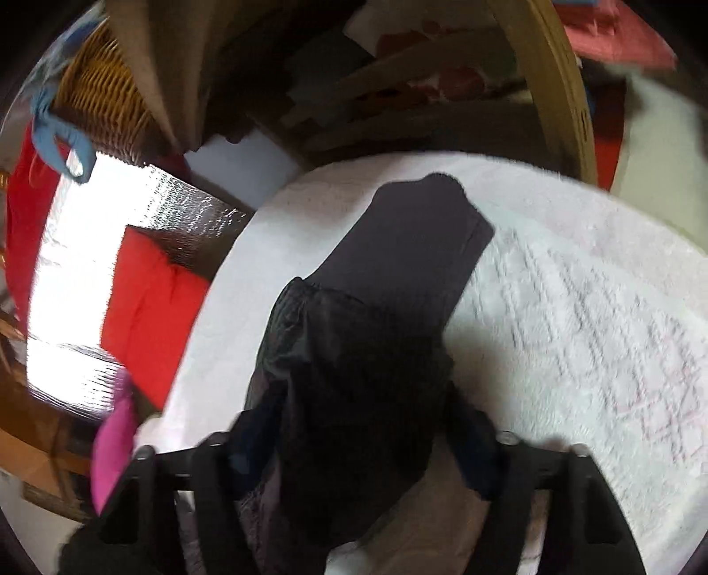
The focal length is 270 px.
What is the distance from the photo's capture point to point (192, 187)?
0.58 meters

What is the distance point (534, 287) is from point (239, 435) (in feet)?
0.47

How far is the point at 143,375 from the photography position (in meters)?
0.59

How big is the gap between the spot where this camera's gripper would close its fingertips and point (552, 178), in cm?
18.5

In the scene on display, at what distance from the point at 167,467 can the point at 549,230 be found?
0.673 feet

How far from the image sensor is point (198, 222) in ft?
2.10

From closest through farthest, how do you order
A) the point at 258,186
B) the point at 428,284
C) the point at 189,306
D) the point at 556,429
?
the point at 556,429 < the point at 428,284 < the point at 189,306 < the point at 258,186

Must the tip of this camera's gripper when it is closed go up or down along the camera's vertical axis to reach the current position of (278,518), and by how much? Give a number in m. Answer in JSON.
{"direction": "down", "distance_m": 0.046}

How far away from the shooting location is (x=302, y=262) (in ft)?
0.95

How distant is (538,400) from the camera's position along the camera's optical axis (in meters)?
0.10

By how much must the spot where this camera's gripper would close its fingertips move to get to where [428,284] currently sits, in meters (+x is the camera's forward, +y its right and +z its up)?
(0.025, 0.040, 0.052)

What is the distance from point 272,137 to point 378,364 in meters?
0.79

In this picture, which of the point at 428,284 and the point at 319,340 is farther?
the point at 428,284

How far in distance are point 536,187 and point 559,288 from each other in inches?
3.11

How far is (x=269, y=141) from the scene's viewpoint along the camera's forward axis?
0.65 m

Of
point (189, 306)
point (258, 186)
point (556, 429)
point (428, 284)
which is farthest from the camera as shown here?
point (258, 186)

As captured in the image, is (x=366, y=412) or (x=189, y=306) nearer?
(x=366, y=412)

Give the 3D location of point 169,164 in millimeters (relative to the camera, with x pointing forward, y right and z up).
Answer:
(519, -509, 396)

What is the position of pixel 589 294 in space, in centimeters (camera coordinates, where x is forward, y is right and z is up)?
(9.5, 11.1, 0.8)

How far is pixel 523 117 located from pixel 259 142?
26.89 inches

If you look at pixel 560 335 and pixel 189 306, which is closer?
pixel 560 335

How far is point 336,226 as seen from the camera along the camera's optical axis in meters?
0.27

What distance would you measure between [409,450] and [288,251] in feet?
0.93

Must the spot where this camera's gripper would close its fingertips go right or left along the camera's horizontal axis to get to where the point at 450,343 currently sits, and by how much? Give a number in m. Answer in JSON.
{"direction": "right", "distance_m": 0.049}

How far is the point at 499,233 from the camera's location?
142 mm

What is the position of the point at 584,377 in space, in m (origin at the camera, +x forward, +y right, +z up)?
(0.086, 0.099, -0.029)

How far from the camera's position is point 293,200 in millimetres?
401
